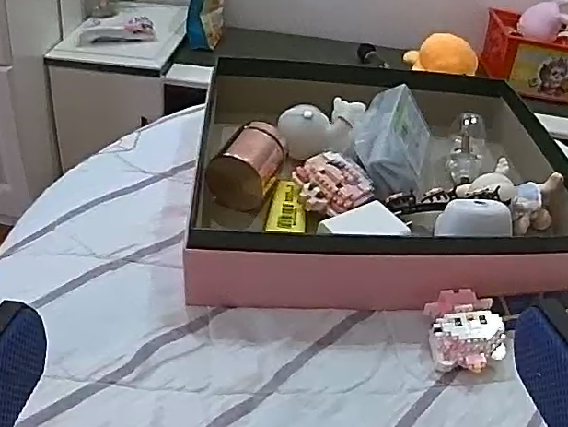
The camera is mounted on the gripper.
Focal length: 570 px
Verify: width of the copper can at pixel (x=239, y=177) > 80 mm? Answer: nope
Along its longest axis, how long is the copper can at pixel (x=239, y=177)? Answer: approximately 66 mm
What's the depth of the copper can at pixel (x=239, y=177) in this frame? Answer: approximately 385 mm
